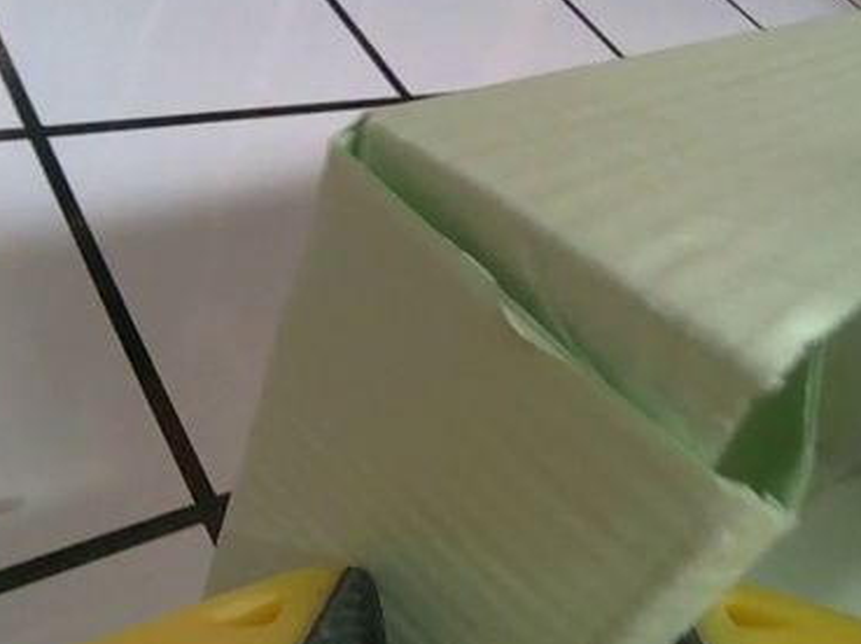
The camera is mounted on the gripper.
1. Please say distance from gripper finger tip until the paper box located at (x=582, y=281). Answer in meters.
The gap is 0.046 m.
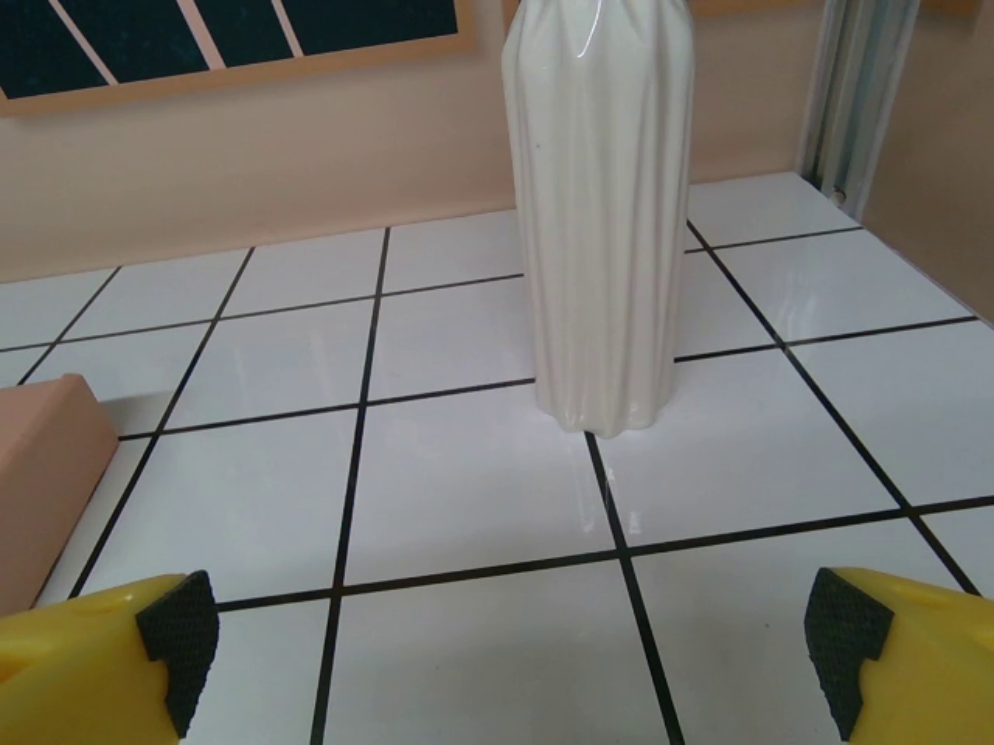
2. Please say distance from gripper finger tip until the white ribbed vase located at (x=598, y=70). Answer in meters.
The gap is 0.142 m.
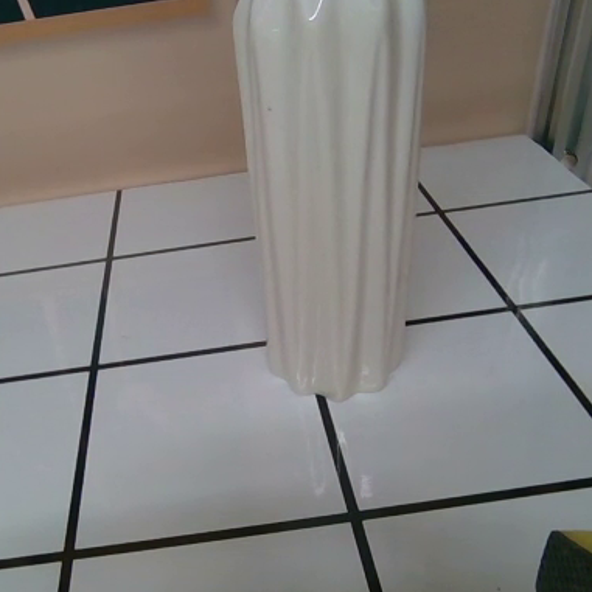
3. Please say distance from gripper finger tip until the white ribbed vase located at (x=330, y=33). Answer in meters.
The gap is 0.142 m.
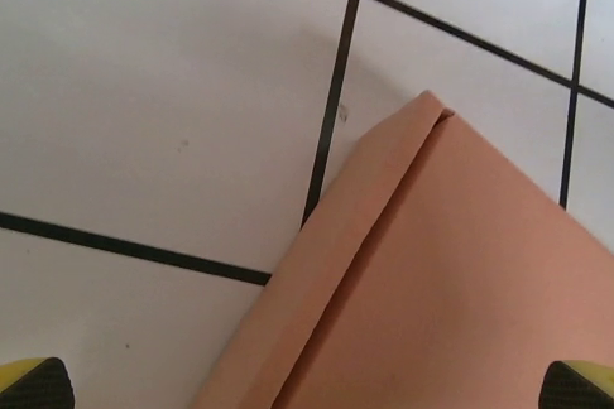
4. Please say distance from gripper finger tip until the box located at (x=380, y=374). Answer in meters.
The gap is 0.024 m.
